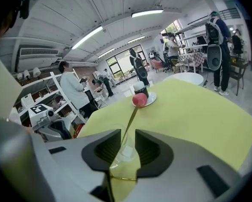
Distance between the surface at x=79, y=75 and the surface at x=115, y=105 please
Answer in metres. about 3.53 meters
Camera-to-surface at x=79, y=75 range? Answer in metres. about 2.78 meters
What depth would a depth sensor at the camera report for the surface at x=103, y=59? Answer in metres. about 3.88 meters
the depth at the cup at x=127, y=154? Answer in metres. about 0.17 meters
